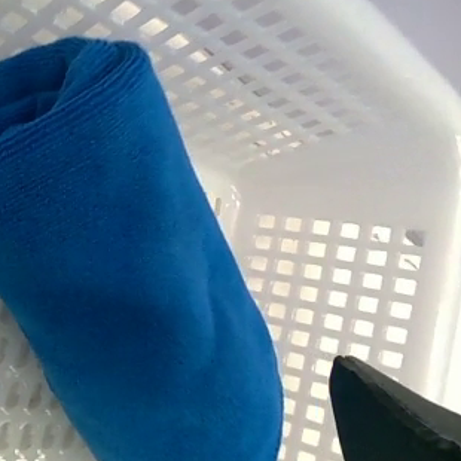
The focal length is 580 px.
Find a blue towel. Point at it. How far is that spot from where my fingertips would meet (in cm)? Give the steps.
Where the fingertips would meet: pixel (161, 364), depth ≈ 14.8 cm
Blue towel: pixel (67, 192), depth ≈ 14.6 cm
Ahead = object depth − fingertip depth = 14.6 − 14.8 = -0.2 cm
Right of the fingertips ≈ -2.4 cm
Down from the fingertips ≈ -4.3 cm
Total distance = √(ahead² + right² + down²) = √((-0.2)² + (-2.4)² + (-4.3)²) = 4.9 cm
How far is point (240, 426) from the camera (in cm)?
19.2
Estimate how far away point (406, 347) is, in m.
0.233
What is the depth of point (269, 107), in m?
0.229
